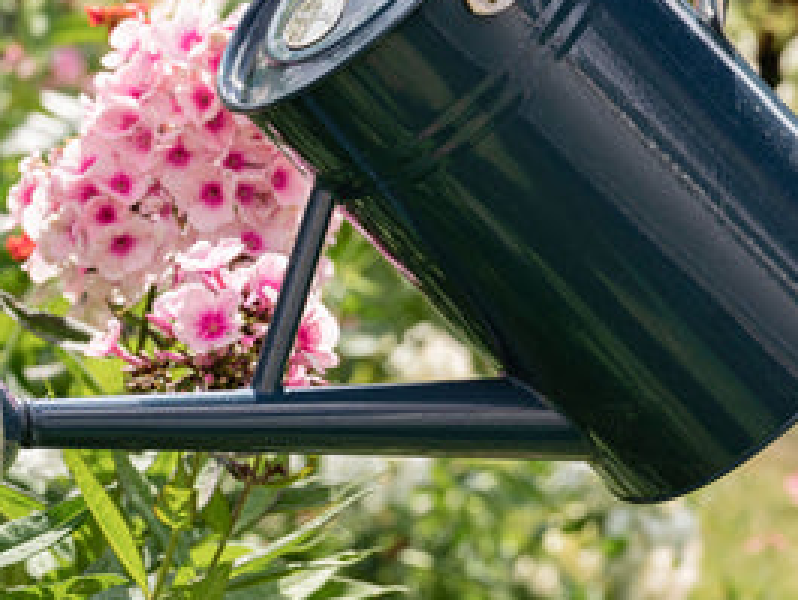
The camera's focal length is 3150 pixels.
The watering can at (519,161) or the flower cluster at (170,206), which one's closer? the watering can
What's the camera depth reading for the can's curved spout arm at (305,420)? 1.4 meters
Can you tell how far the point at (600,37) is from the camera? 1.4 meters
What's the camera's distance to the point at (691,230)? 1.4 meters
Let me know the depth of the point at (570,296). 1.4 meters
Distance of the point at (468,76) from the lens? 1.4 meters
distance the flower cluster at (170,206) and the watering can at (519,161) 0.3 meters
